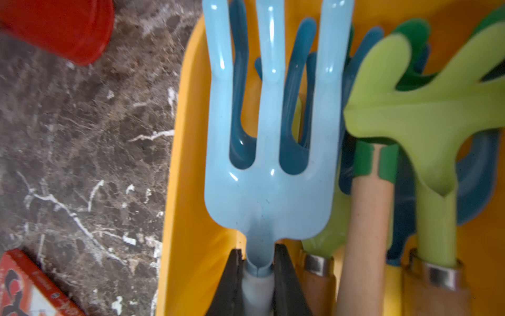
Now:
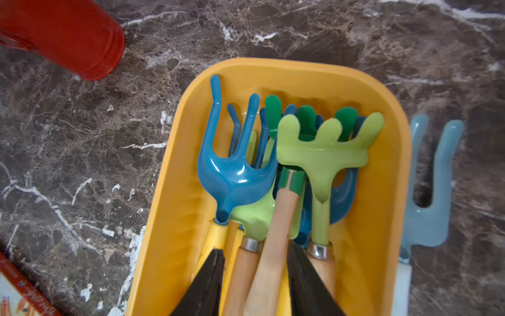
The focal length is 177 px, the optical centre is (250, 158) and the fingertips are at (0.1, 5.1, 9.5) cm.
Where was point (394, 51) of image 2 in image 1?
out of view
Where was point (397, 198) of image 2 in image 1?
out of view
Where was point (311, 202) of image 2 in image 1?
[414, 191]
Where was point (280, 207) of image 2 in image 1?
[365, 209]
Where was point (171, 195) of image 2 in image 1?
[191, 201]
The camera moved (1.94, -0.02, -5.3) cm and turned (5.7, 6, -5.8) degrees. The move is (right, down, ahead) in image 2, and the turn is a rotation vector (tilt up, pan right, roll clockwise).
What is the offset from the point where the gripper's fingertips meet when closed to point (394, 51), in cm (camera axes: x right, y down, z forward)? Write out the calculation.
Match in image 1: out of view, so can't triangulate
Depth ≈ 18.0 cm
Right of the camera ≈ 14.7 cm
Down from the camera ≈ -10.2 cm
From the fingertips = (right, down, depth) - fingertips = (14.7, -10.2, 18.0) - (0.1, 5.1, 9.5) = (14.6, -15.3, 8.5) cm
Between the fingers? no
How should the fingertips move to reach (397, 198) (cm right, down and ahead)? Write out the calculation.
Match in image 1: out of view, so can't triangulate
Depth ≈ 10.4 cm
Right of the camera ≈ 8.6 cm
Down from the camera ≈ 2.2 cm
From the fingertips = (right, down, depth) - fingertips = (8.6, 2.2, 10.4) - (0.1, 5.1, 9.5) = (8.5, -2.9, 0.9) cm
Between the fingers? no
